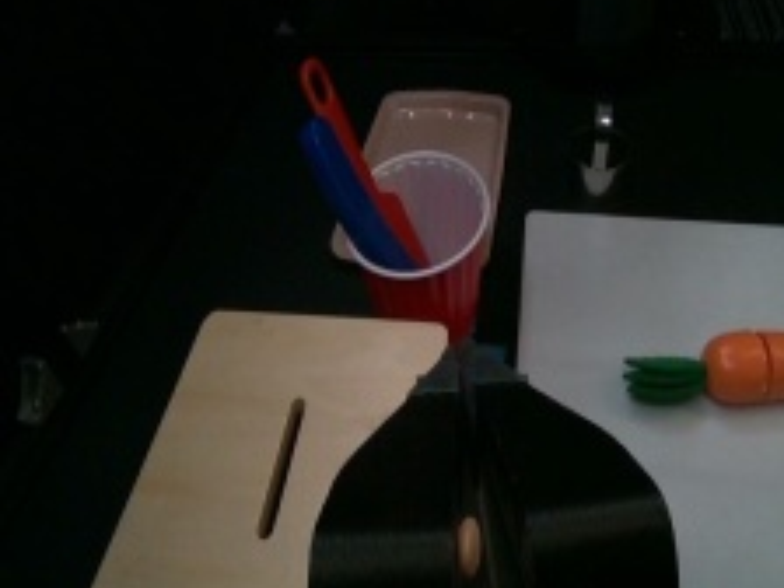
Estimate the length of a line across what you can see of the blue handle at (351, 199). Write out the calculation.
Physical span: about 2.3 cm
Opposite edges: (332, 211), (365, 191)
Span in pixels = sqrt((365 - 332)^2 + (211 - 191)^2) = 39 px
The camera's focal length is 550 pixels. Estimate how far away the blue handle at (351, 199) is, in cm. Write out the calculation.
Depth = focal length * physical span / span in pixels = 550 * 2.3 / 39 = 32.4 cm
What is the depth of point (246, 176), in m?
0.571
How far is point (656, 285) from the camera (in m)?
0.446
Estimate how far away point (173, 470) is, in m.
0.267
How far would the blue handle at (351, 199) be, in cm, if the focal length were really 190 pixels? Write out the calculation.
Depth = focal length * physical span / span in pixels = 190 * 2.3 / 39 = 11.2 cm
